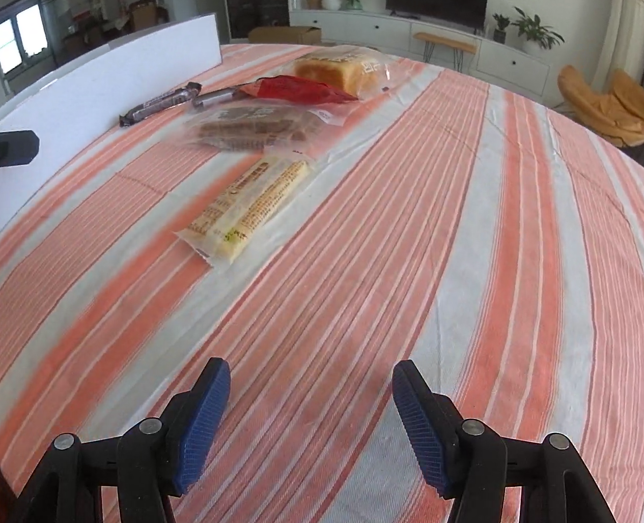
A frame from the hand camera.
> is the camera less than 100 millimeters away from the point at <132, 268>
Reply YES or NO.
NO.
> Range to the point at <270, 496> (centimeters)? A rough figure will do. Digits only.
10
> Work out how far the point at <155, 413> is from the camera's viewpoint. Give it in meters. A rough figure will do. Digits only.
0.12
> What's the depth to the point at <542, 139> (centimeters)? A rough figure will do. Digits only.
31
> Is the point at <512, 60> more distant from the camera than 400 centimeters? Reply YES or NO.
NO.
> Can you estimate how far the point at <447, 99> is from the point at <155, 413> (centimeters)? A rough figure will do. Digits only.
44
